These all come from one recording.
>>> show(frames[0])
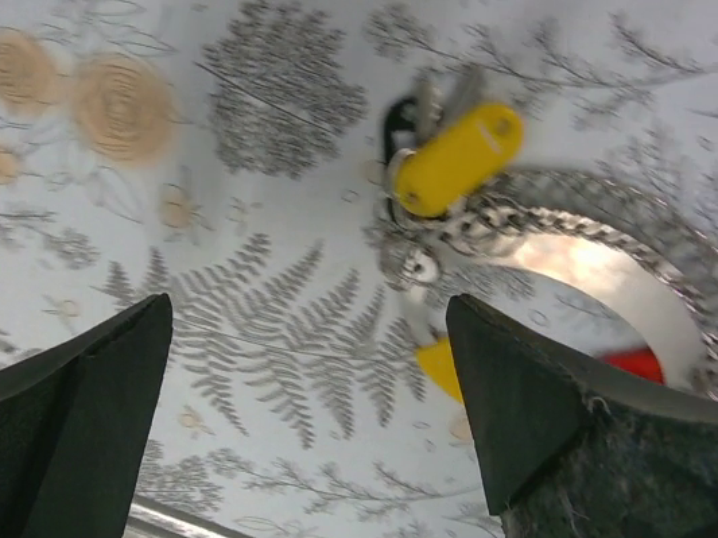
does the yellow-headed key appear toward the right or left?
Right.
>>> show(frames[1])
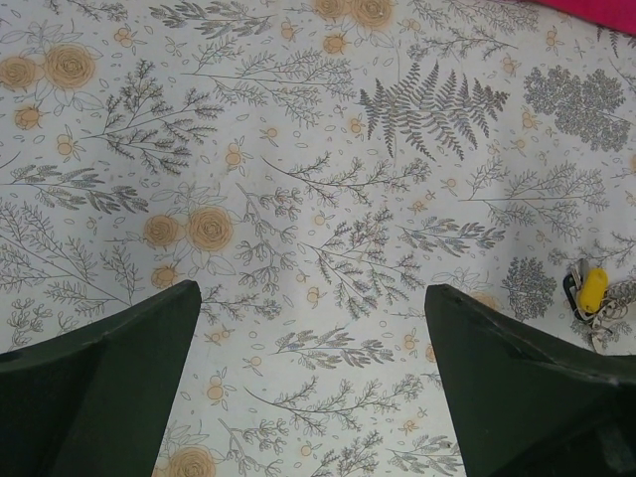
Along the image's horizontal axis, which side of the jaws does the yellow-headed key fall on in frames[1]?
Right.
